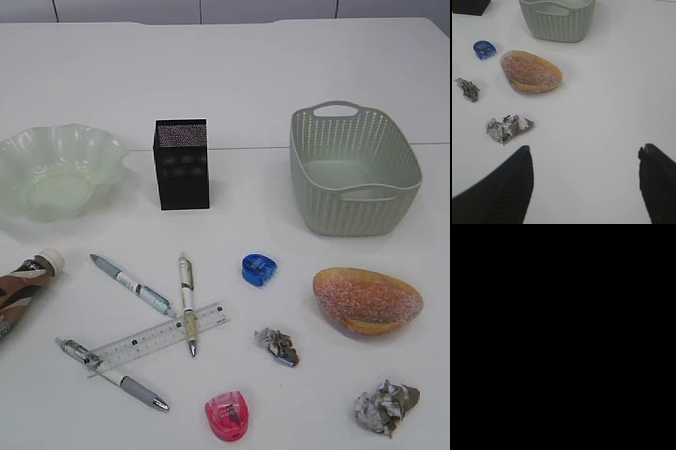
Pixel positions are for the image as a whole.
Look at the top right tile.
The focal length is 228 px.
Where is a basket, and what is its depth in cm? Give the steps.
Position in the image: (556, 21)
Endpoints: (525, 21), (590, 21)
Apparent span = 590 - 525 = 65 px
Physical span ≈ 13.4 cm
Depth = focal length × physical span / apparent span = 228 × 13.4 / 65 = 47.0 cm
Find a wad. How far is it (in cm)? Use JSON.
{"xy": [505, 127], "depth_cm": 35.9}
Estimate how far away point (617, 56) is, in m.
0.494
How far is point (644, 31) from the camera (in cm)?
54.7
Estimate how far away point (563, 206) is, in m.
0.311
